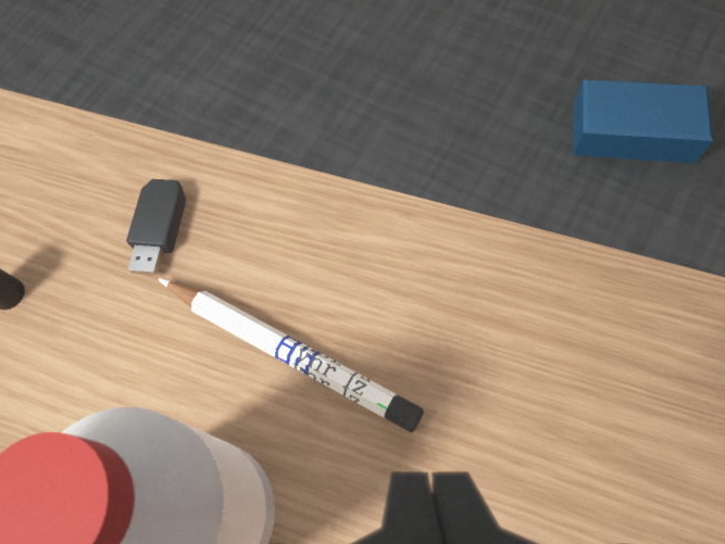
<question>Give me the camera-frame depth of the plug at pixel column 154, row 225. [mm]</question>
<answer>264</answer>
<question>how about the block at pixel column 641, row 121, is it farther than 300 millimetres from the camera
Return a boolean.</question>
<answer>false</answer>
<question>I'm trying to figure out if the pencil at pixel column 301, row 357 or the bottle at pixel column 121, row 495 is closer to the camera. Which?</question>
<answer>bottle</answer>
